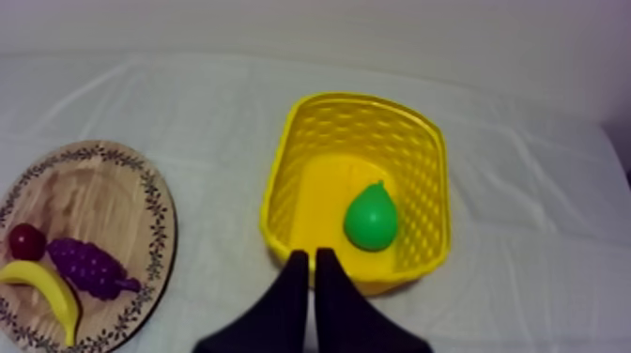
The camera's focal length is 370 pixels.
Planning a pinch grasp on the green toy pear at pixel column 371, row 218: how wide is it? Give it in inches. 2.6 in
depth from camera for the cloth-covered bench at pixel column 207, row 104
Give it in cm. 51.1 cm
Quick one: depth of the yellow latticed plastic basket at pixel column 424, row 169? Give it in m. 0.418 m
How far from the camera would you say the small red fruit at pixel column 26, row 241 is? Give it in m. 0.328 m
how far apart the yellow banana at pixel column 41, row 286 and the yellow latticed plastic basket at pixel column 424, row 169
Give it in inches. 18.5 in
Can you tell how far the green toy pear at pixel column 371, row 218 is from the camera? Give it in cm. 39.5 cm
